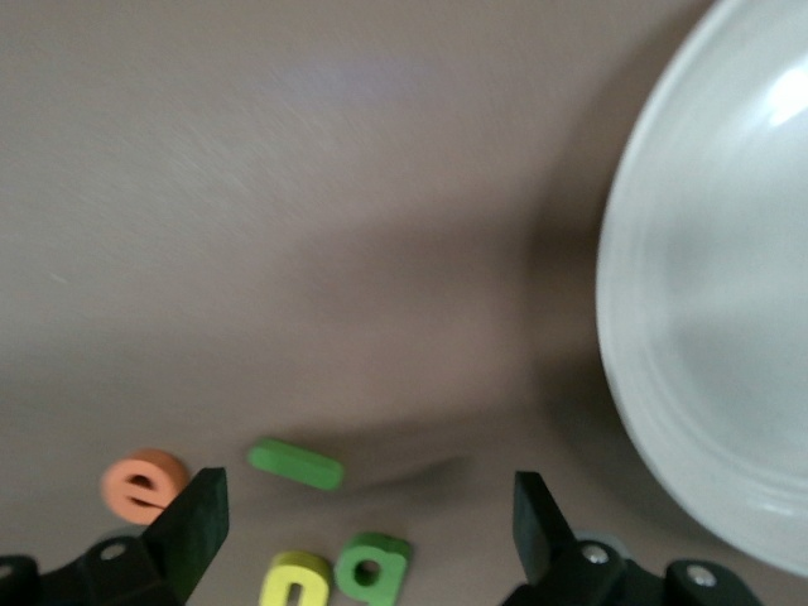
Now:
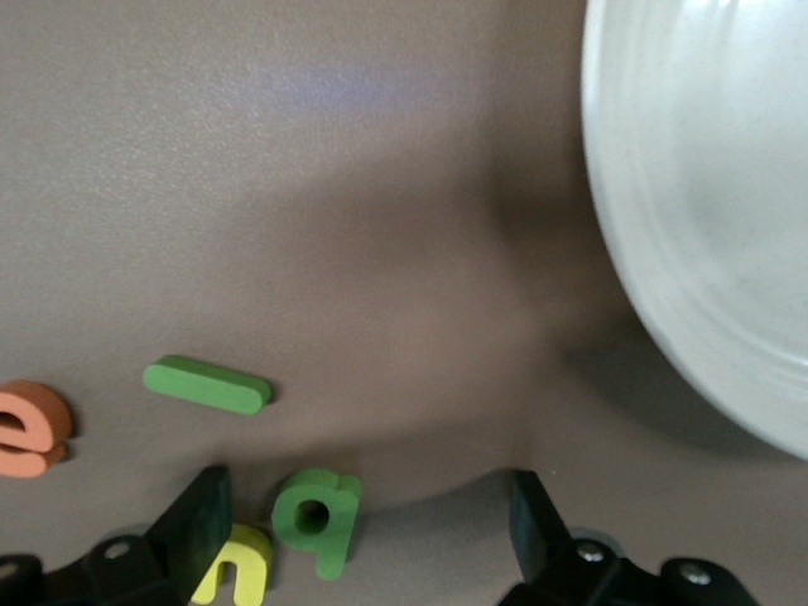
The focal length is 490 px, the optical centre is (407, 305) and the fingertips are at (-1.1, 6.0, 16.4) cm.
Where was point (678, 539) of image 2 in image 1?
out of view
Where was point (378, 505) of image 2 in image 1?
[422, 568]
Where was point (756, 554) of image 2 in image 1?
out of view
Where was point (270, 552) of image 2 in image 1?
[330, 587]
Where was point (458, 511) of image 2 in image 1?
[484, 575]
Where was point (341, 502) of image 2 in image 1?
[391, 562]
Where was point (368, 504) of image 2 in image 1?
[413, 566]
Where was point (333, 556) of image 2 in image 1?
[382, 604]
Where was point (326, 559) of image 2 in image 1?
out of view
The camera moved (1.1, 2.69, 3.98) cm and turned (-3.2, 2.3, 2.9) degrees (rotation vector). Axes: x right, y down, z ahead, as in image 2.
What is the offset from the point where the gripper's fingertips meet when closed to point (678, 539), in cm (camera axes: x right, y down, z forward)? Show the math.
Same point in image 1: out of view, so can't triangulate
Depth by eye ≈ 15.3 cm
Right of the camera ≈ 8.6 cm
Down from the camera ≈ 7.4 cm
From the fingertips = (right, down, depth) - fingertips = (8.6, 7.4, 15.3) - (-1.1, 6.0, 16.4) = (9.7, 1.4, -1.1) cm
Would closing now pinch that exact spot? no
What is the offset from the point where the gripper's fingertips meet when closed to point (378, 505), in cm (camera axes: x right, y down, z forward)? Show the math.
Same point in image 1: (422, 568)
Lens distortion: small
With the camera's turn undone = (422, 568) rotated by (3.2, -2.3, -2.9) degrees = (414, 533)
Parallax in x = 414 - 378 = 36 px
Pixels from centre = 414 - 407 = 7 px
Depth = (focal length × move right - pixels from centre × move ahead) / parallax = (490 × 1.1 - 7 × 3.98) / 36 = (539 - 27.86) / 36 = 511.14 / 36 = 14.2 cm
Right of the camera = (x - centre x) × depth / focal length = (378 - 407) × 14.2 / 490 = -0.8 cm
Down from the camera = (y - centre y) × depth / focal length = (505 - 305) × 14.2 / 490 = 5.8 cm
From the fingertips = (right, down, depth) - fingertips = (-0.8, 5.8, 14.2) - (-1.1, 6.0, 16.4) = (0.3, -0.2, -2.2) cm
Would closing now pinch that exact spot? yes
